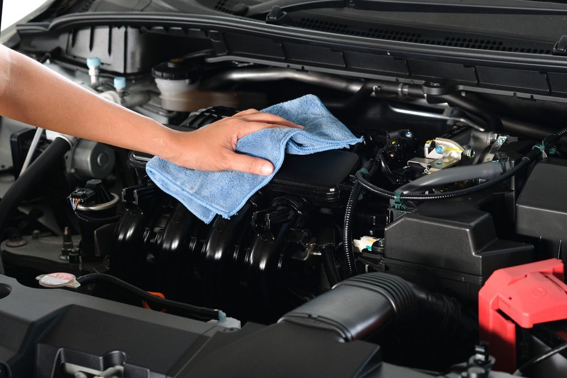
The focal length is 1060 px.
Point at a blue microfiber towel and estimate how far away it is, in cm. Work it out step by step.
Position in the image: (258, 145)
Opposite edges: (174, 196), (336, 118)
Apparent span = √((336 - 174)² + (196 - 118)²) = 180 px
True span ≈ 22.7 cm
Depth = focal length · true span / apparent span = 1060 · 22.7 / 180 = 133.7 cm
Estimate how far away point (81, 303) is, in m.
1.142
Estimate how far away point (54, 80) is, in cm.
129.7
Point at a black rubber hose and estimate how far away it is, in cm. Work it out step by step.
Position in the image: (378, 306)
Opposite edges: (279, 320), (468, 313)
Apparent span = √((468 - 279)² + (320 - 313)²) = 189 px
True span ≈ 19.0 cm
Depth = focal length · true span / apparent span = 1060 · 19.0 / 189 = 106.6 cm
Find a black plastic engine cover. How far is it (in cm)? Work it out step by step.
Position in the image: (450, 247)
Opposite edges: (385, 242), (532, 253)
Apparent span = √((532 - 385)² + (253 - 242)²) = 147 px
True span ≈ 16.0 cm
Depth = focal length · true span / apparent span = 1060 · 16.0 / 147 = 115.4 cm
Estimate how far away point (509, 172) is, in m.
1.205
